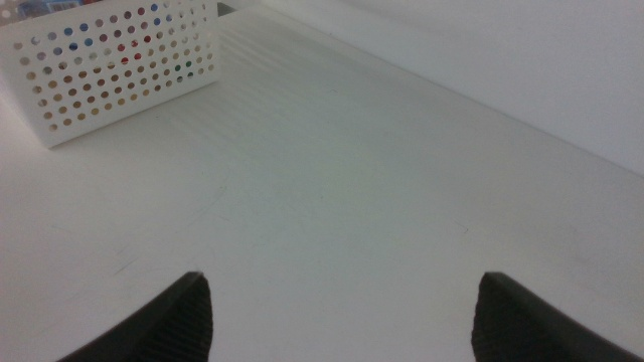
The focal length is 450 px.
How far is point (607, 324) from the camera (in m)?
0.379
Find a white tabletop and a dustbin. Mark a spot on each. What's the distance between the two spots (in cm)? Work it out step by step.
White tabletop: pixel (342, 201), depth ≈ 48.1 cm
Dustbin: pixel (111, 69), depth ≈ 52.1 cm
Offset across the image ≈ 30.1 cm
Depth offset = 52.1 - 48.1 = 4.0 cm
Straight-line distance = √(offset across the image² + depth offset²) = √(30.1² + 4.0²) = 30.4 cm
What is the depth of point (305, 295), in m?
0.397
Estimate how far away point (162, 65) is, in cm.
56.8
